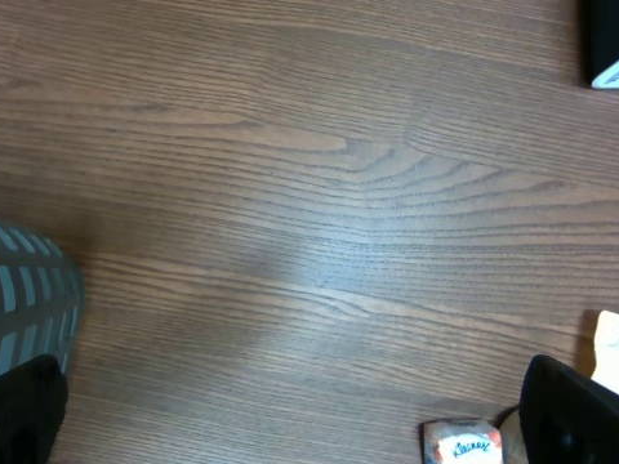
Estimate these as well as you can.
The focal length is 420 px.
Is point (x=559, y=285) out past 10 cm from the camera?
Yep.
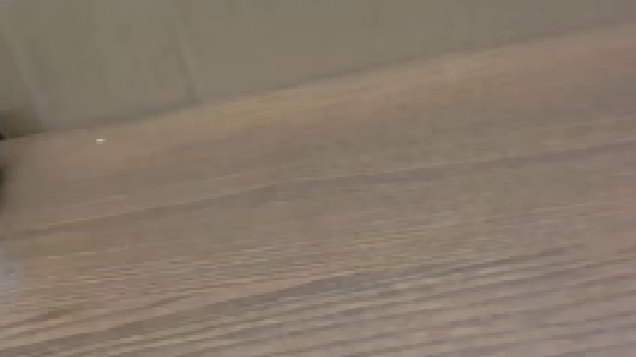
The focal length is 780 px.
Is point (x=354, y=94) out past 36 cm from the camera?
Yep.
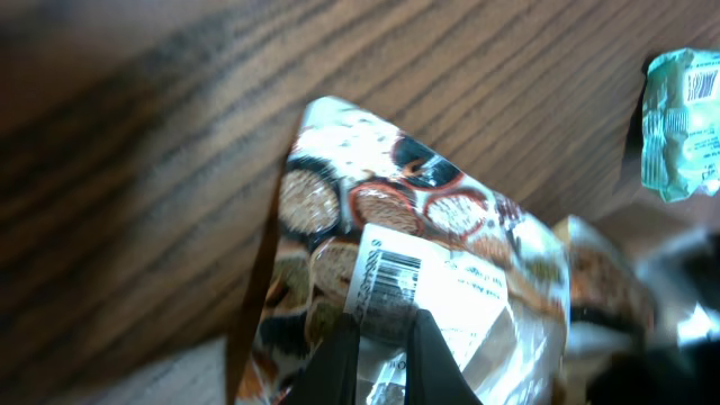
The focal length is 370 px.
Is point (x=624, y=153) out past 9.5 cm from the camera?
Yep.
